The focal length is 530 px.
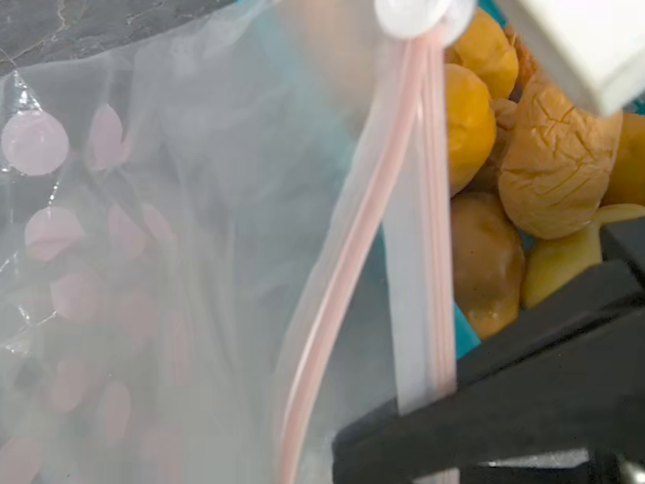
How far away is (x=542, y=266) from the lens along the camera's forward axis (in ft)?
1.018

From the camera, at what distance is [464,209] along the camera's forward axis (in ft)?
1.034

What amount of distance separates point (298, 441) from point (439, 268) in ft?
0.139

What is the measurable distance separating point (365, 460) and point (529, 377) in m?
0.040

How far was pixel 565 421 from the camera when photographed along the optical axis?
97 mm

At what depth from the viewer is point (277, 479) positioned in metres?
0.094

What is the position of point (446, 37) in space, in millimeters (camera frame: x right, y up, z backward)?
(21, 34, -94)

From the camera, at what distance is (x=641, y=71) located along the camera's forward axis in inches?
3.07

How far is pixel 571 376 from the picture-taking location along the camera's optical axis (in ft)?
0.327

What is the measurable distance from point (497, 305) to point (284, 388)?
0.220 meters

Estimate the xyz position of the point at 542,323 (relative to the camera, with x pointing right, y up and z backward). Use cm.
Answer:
(4.8, -1.7, -12.2)

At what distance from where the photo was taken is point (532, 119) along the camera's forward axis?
291 millimetres

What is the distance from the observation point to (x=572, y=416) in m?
0.096
